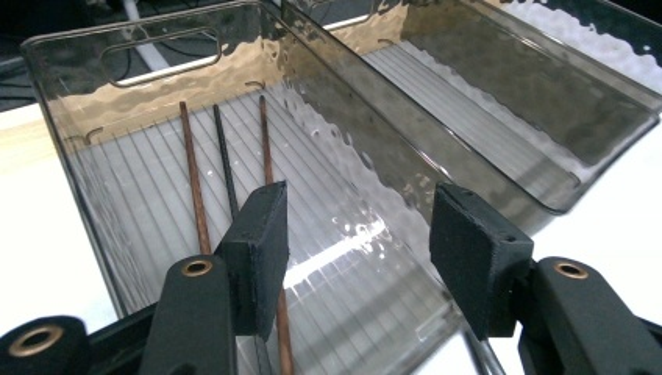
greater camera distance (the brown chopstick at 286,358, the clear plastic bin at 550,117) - The clear plastic bin.
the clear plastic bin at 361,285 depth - 21.2 cm.
